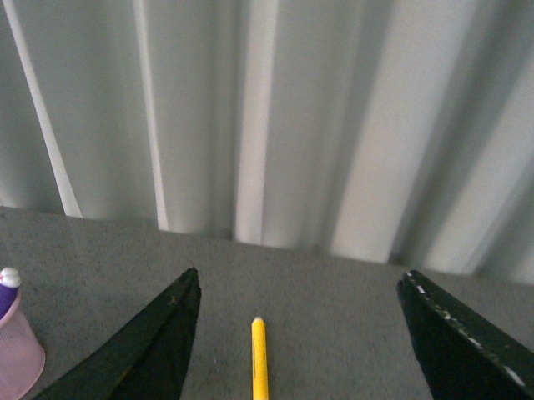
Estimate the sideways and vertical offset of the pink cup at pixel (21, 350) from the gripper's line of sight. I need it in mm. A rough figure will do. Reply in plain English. Adjust 226 mm left and 188 mm down.
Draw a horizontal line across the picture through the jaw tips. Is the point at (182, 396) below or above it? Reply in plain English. The point at (182, 396) appears below the jaw tips in the picture.
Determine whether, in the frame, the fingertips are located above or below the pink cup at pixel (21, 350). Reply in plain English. The fingertips appear above the pink cup at pixel (21, 350) in the frame.
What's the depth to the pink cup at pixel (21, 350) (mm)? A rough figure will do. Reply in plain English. It's 291 mm away.
